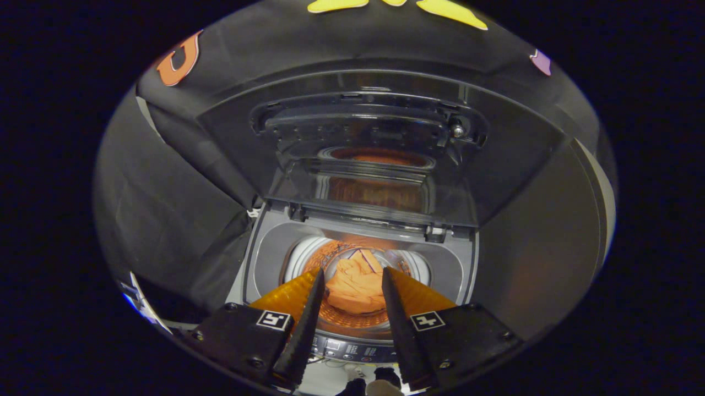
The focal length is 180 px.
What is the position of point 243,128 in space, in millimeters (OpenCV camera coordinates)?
(-113, -83, 135)

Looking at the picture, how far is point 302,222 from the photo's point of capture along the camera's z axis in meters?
0.270

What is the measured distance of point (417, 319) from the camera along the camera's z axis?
66 mm

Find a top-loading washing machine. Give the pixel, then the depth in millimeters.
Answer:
[264,264], 259 millimeters

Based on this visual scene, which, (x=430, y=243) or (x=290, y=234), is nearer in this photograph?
(x=430, y=243)

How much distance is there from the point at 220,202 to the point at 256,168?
2.983 ft

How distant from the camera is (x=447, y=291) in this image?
0.193 meters

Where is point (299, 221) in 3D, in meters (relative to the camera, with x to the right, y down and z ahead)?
(-0.092, 0.038, 0.268)

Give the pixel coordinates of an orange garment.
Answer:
(355, 286)

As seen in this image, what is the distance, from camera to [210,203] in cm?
73.9

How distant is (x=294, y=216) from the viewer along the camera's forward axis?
0.271 m

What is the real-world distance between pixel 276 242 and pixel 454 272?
29.1cm

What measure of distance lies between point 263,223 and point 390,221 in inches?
8.40

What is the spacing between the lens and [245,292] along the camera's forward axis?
0.220 m

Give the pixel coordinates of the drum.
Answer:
[300, 253]

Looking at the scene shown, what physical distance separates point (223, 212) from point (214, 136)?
963 millimetres

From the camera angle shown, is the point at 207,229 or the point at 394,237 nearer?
the point at 394,237

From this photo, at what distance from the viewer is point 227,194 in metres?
0.841

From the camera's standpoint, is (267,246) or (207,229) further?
(207,229)

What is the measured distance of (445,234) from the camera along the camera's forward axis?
0.213 meters
